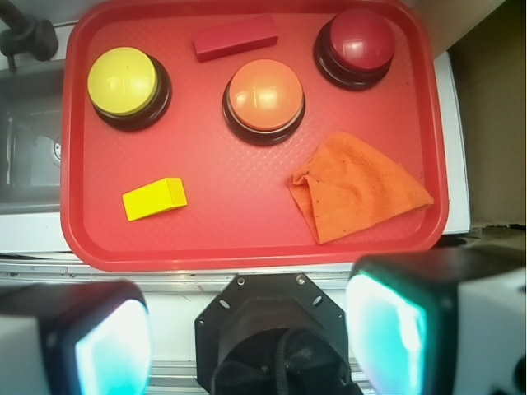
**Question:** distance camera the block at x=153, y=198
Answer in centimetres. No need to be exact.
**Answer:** 27 centimetres.

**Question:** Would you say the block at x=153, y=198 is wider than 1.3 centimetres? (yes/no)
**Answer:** yes

